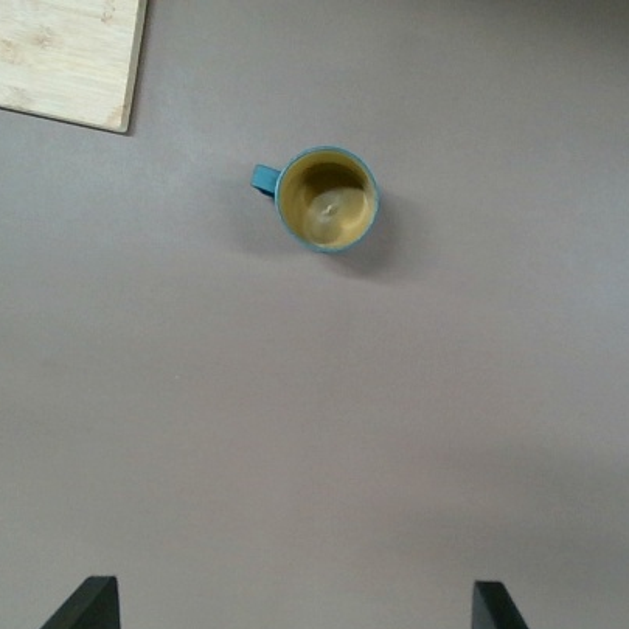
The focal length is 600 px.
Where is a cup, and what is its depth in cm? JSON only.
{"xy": [325, 194], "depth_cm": 54.6}
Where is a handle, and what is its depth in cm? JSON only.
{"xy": [266, 177], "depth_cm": 48.9}
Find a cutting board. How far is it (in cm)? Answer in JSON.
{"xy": [48, 58], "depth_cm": 54.0}
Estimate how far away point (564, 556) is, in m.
0.616
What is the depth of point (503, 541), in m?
0.616
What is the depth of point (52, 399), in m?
0.607
